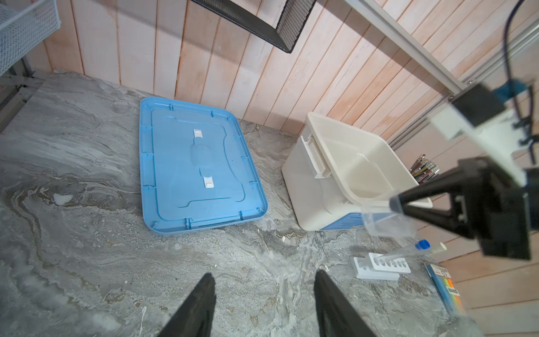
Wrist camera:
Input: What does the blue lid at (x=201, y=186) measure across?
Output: 25 cm.
